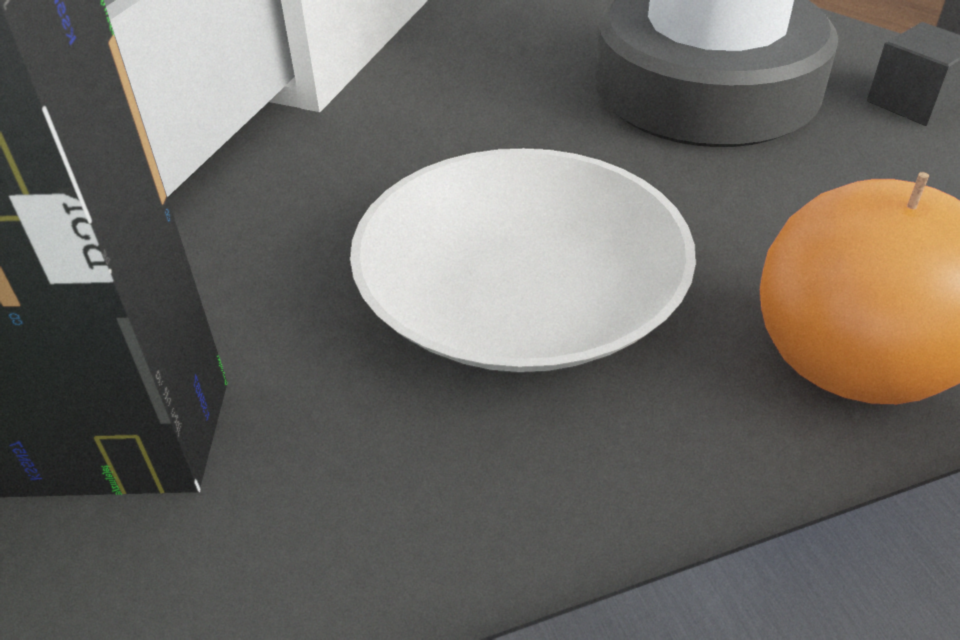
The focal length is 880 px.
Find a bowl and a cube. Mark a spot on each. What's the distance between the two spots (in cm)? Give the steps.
Bowl: pixel (523, 259), depth ≈ 31.6 cm
Cube: pixel (918, 74), depth ≈ 37.3 cm
Offset in the image plane ≈ 18.8 cm
Depth offset = 37.3 − 31.6 = 5.7 cm
Straight-line distance = √(offset in the image plane² + depth offset²) = √(18.8² + 5.7²) = 19.6 cm
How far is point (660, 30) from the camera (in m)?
0.374
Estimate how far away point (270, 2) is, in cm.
37.4
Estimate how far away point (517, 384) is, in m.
0.278
